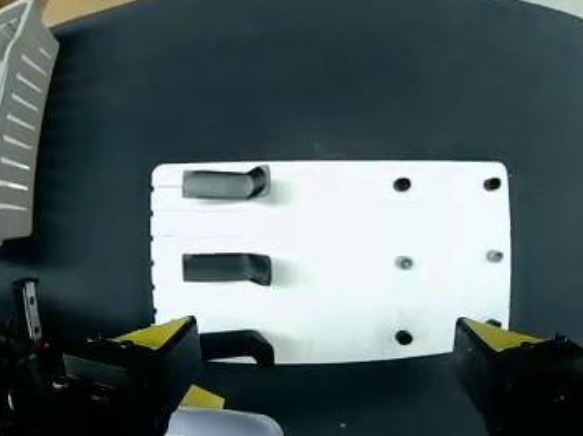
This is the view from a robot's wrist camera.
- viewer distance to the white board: 26 centimeters
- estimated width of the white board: 16 centimeters
